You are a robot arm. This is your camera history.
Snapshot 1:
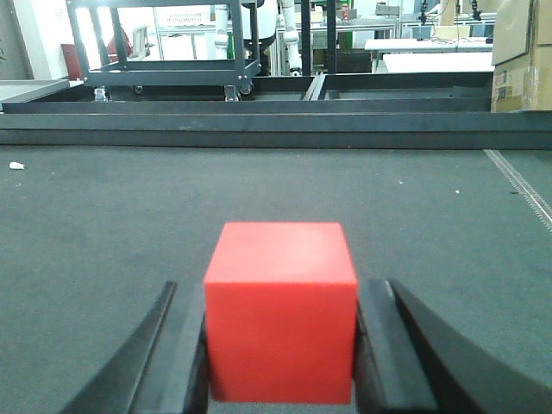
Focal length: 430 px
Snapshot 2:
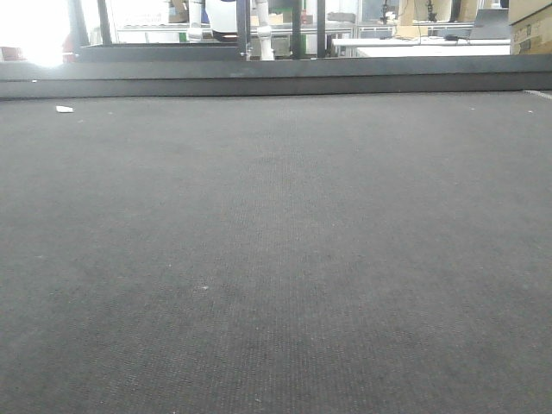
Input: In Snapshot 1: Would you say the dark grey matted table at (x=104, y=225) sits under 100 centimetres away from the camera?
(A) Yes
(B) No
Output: A
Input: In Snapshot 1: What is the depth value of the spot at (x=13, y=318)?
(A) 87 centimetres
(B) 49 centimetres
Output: B
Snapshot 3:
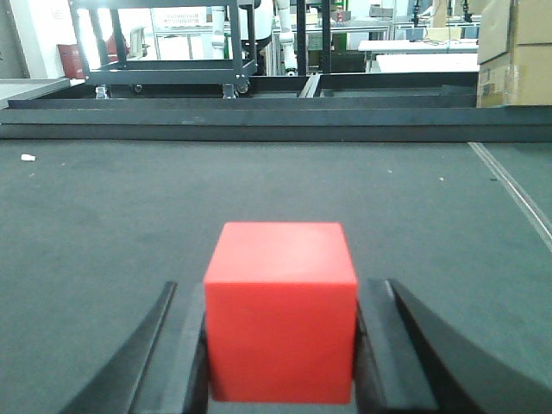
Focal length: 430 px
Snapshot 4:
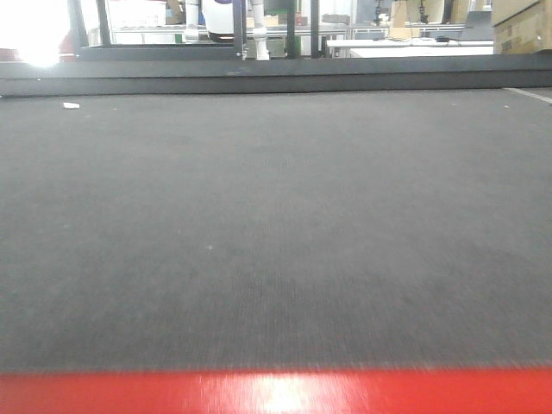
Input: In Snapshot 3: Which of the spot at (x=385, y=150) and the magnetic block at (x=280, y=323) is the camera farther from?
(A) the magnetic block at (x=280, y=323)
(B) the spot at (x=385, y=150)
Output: B
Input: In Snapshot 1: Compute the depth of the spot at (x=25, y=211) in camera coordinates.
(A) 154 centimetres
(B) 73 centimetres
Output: B
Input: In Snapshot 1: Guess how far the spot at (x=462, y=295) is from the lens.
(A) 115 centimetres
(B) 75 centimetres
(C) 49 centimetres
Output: C
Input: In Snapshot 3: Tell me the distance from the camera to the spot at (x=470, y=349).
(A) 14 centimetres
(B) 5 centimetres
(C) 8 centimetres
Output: C
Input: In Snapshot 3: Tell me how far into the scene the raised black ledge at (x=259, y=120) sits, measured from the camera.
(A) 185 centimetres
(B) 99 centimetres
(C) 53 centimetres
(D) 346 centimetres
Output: B
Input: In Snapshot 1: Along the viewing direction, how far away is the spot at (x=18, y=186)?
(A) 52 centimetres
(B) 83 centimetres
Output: B
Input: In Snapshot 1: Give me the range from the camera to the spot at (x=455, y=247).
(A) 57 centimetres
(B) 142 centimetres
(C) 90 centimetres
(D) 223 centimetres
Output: A
